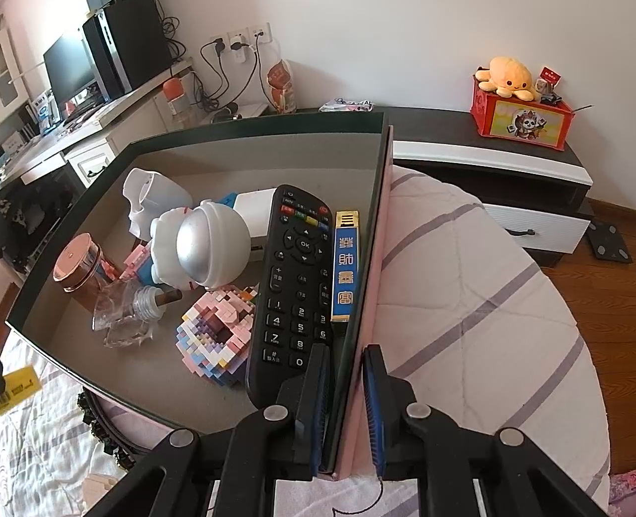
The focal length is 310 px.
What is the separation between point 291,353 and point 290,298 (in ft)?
0.096

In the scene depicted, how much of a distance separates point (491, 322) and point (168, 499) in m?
0.170

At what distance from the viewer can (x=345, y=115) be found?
0.227 metres

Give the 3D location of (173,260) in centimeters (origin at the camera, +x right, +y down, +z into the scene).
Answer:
(-8.6, 0.0, 17.0)

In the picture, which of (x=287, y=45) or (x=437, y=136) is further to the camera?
(x=287, y=45)

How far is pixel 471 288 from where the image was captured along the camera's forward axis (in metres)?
0.168

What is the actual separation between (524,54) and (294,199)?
1.141 m

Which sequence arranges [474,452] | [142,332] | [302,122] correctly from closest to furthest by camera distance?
1. [474,452]
2. [142,332]
3. [302,122]

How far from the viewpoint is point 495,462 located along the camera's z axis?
0.176 feet

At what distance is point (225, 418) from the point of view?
0.144 metres

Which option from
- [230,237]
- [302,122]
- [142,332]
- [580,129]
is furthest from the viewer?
[580,129]

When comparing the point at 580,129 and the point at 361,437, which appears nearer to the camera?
the point at 361,437

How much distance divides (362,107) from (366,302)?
106.6 centimetres

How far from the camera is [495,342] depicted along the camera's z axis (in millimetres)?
144

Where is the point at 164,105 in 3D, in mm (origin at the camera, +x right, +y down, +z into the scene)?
(-585, -576, 949)

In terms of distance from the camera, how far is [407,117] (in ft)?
3.184

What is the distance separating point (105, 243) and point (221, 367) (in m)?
0.223

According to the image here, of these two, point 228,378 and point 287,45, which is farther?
point 287,45

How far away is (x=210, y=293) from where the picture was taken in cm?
16.9

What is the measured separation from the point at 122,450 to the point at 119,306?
0.317 ft

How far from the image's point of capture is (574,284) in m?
0.869

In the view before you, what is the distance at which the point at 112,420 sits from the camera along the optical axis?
150 mm

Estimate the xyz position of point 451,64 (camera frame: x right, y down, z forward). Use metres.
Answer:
(0.457, -0.706, 0.864)
